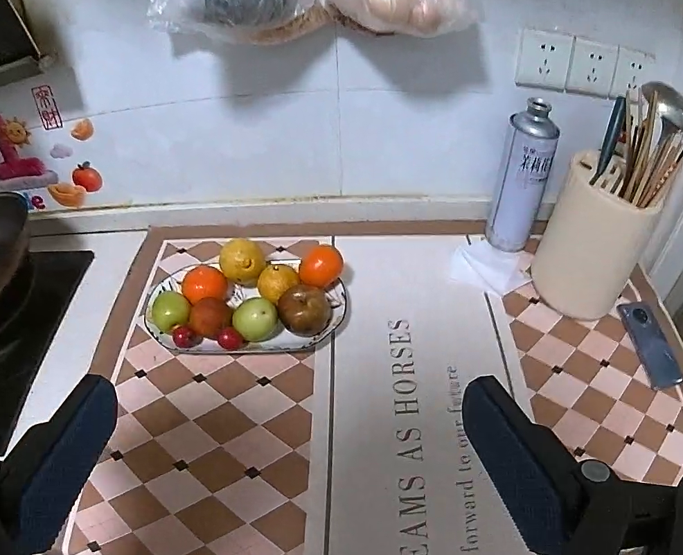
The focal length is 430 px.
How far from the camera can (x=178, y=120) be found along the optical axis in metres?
0.583

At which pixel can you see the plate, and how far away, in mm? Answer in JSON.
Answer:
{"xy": [327, 333], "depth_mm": 527}

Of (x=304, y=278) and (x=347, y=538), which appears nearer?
(x=347, y=538)

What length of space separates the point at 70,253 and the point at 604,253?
862 millimetres

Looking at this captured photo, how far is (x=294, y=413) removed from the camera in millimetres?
482

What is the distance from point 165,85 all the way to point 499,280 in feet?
1.867

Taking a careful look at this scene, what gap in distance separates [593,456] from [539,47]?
54.7cm

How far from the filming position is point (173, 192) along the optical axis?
680 millimetres

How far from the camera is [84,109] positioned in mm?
548

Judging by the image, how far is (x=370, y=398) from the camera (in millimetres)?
497

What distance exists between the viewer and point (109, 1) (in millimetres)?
429

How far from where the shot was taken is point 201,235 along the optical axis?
0.702 metres

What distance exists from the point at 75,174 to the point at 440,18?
2.094ft

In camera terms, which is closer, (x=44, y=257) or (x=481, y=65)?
(x=481, y=65)

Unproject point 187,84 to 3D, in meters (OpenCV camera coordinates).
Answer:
(-0.217, -0.279, 0.541)

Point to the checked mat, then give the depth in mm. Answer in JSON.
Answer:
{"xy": [188, 452], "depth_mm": 438}

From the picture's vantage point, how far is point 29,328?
544mm

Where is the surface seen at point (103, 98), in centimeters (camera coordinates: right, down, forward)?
(-36.0, -27.6, 53.9)

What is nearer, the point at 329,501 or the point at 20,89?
the point at 329,501
